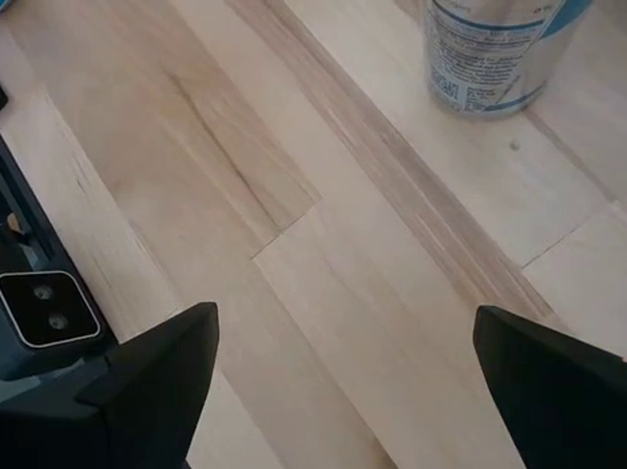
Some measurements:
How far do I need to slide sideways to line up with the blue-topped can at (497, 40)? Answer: About 45 millimetres right, I think.
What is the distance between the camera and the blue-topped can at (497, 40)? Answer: I'd estimate 126 millimetres.
